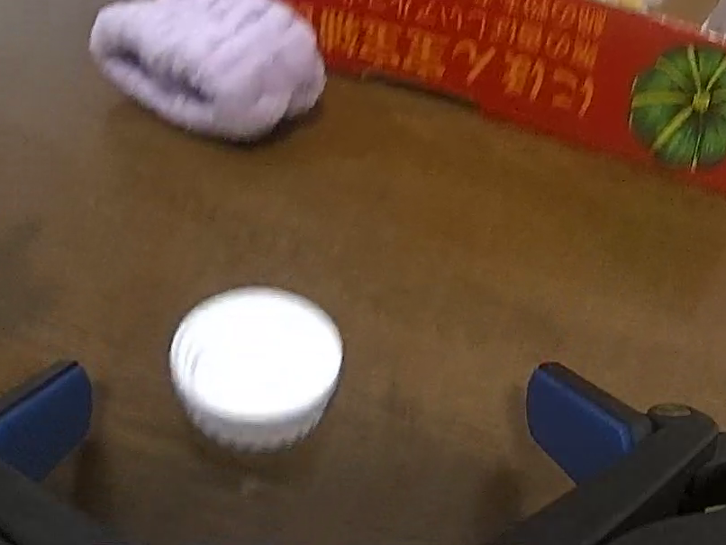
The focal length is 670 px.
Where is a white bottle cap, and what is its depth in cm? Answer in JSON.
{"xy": [256, 358], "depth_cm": 15.4}
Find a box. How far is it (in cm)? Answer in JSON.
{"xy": [681, 91], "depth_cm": 24.7}
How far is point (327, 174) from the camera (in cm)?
25.5
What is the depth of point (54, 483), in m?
0.14
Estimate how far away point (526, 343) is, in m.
0.19
